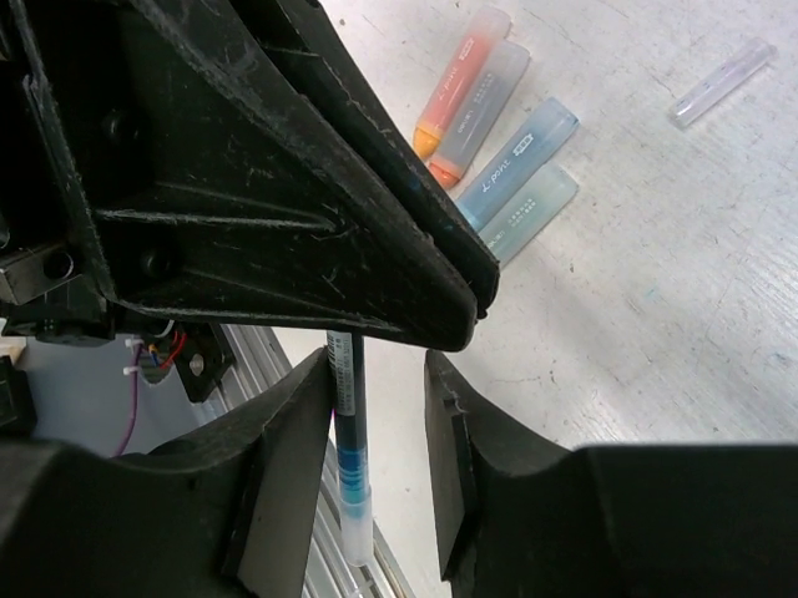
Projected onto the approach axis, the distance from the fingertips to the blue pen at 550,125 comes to 0.151m.
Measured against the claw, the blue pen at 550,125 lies right.
